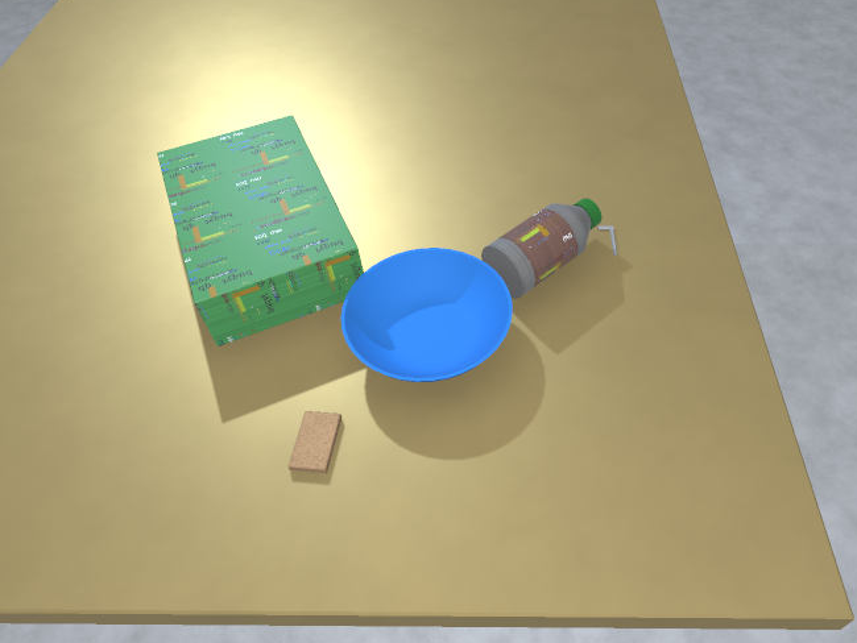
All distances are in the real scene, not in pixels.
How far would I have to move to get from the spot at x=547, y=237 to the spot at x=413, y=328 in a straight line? about 0.148 m
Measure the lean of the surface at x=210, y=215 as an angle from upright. about 90 deg
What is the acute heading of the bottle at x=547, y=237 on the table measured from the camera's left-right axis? about 39 deg
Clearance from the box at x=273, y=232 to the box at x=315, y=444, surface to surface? about 0.104 m
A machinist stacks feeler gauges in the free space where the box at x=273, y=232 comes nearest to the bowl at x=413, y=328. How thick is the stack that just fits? about 0.007 m
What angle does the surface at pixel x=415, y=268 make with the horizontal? about 53 deg
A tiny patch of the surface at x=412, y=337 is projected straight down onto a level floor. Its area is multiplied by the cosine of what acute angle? about 0 deg
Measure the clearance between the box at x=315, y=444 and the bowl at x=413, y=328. about 0.046 m
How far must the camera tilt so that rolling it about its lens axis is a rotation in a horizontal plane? about 39 deg
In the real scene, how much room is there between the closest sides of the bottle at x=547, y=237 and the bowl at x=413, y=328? about 0.008 m
